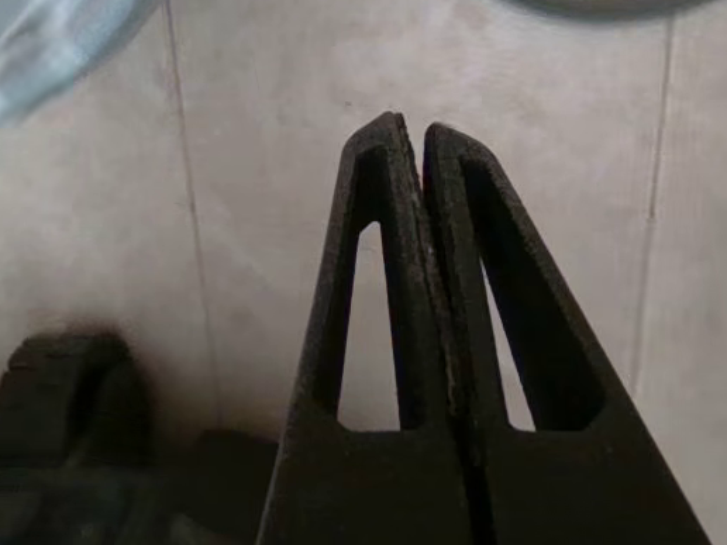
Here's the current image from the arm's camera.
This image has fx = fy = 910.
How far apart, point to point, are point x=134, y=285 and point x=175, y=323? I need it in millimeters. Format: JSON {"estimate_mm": 42}
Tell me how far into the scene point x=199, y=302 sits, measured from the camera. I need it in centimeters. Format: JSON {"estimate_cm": 66.7}
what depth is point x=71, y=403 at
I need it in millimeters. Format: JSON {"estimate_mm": 589}
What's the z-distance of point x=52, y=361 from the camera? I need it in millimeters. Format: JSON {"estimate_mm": 611}
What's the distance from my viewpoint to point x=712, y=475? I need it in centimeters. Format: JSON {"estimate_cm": 70.8}
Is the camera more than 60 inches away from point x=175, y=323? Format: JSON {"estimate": false}
